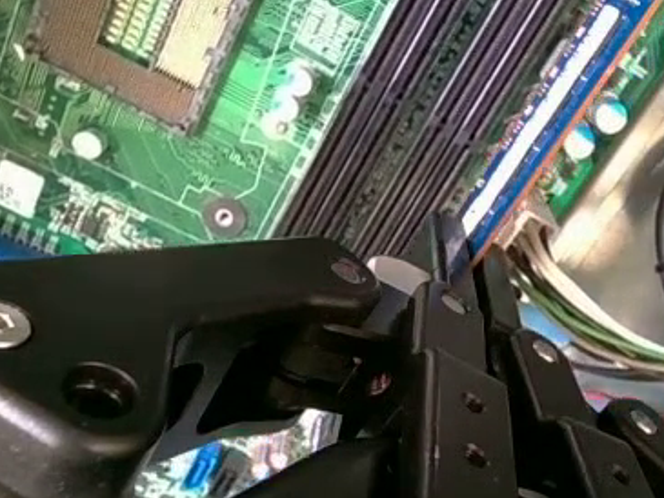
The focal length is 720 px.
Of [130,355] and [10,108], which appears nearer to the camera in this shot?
[130,355]

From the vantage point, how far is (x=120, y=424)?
70 millimetres

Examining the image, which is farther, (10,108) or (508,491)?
(10,108)

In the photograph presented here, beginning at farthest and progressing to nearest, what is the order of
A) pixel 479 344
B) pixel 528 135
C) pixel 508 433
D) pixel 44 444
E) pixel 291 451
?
pixel 291 451 → pixel 528 135 → pixel 479 344 → pixel 508 433 → pixel 44 444

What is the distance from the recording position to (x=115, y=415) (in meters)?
0.072

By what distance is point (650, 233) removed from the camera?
20.5cm

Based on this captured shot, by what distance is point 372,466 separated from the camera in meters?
0.082

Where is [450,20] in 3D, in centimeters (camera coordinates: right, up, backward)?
(2.8, 5.4, -17.0)

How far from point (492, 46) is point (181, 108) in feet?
0.259

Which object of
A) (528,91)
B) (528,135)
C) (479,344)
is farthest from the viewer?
(528,91)

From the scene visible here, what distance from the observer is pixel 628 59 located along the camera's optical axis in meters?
0.174

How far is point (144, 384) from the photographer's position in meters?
0.075

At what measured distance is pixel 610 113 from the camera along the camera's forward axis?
0.171 metres

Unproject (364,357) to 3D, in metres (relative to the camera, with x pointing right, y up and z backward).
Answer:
(0.005, -0.017, -0.112)

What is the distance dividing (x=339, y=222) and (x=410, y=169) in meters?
0.024

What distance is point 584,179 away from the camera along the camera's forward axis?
0.193 m

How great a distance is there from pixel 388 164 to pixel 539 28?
1.96 inches

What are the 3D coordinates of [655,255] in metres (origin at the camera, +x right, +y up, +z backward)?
(0.098, -0.002, -0.207)

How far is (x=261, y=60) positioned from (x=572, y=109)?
77mm

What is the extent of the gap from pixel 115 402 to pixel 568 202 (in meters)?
0.154

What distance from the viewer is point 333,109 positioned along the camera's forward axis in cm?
18.6

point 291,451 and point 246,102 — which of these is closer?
point 246,102

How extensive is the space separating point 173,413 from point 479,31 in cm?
12.0
